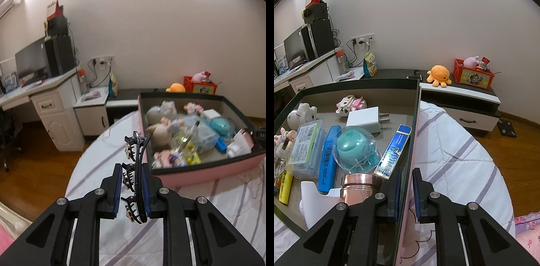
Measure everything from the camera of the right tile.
### what depth is the white charger plug at pixel (365, 119) at
Measure in centimetres.
17.3 cm

### Range to the red crate at pixel (473, 74), in centimetres?
83.3 cm

### Let me know the depth of the copper-coloured cap at pixel (359, 190). Measure in centimetres.
9.2 cm

### The white charger plug at pixel (365, 119) to the copper-coloured cap at pixel (359, 190), how far, in centimetres?
10.7 cm

### need distance the blue flat pack at pixel (329, 158) to the red crate at pixel (473, 74)
Measure in centimetres.
106.2 cm

### 7 cm: is the blue flat pack at pixel (329, 158) farther than that from the camera?
Yes

### Which is farther from the spot the photo was taken from, point (416, 159) or point (466, 227)?
Point (416, 159)

### does the camera sit more than 20 cm from point (325, 163)
No

